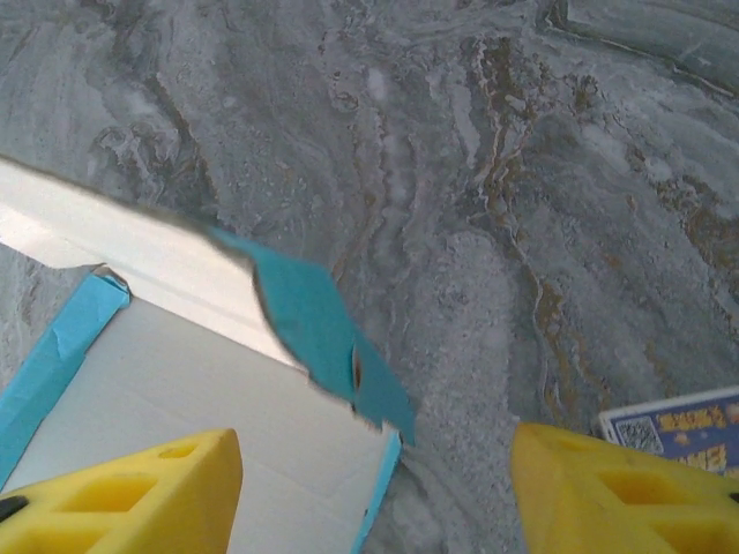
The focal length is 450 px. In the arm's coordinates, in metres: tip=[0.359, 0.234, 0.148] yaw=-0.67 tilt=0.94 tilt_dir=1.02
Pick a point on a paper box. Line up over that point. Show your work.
Paper box: pixel (196, 329)
Where the gripper would land: (376, 448)
Offset right in the image ≈ -0.125 m
Offset up in the image ≈ 0.086 m
Image right, in the arm's axes = (cos(yaw), sin(yaw)) = (cos(-0.67), sin(-0.67)) = (0.784, -0.621)
Image up, in the arm's axes = (-sin(yaw), cos(yaw)) = (0.621, 0.784)
Move = offset right * image right + offset up * image up = -0.125 * (0.784, -0.621) + 0.086 * (0.621, 0.784) = (-0.045, 0.145) m
Goal = tip + move = (0.359, 0.234) + (-0.045, 0.145) = (0.314, 0.379) m
Length of the move = sqrt((-0.045)^2 + 0.145^2) = 0.152 m
Lined up before moving (within 0.02 m)? 0.152 >= 0.02, so no
